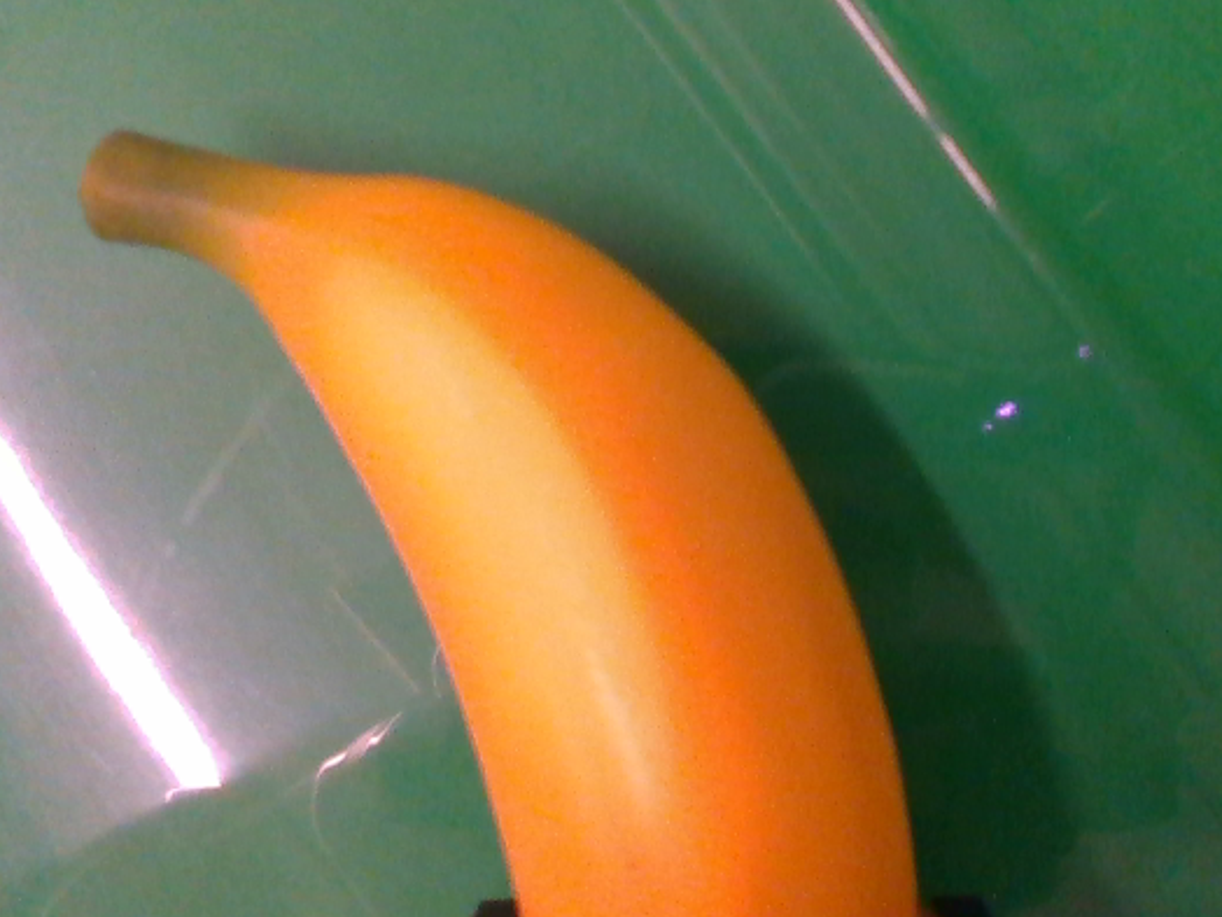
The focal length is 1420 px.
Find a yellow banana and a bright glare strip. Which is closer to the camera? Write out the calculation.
Yellow banana: pixel (602, 526), depth ~ 11.6 cm
Bright glare strip: pixel (101, 626), depth ~ 15.5 cm
Depths: 11.6 < 15.5
Answer: yellow banana
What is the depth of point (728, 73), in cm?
15.0
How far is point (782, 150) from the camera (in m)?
0.150
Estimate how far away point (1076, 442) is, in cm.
14.9
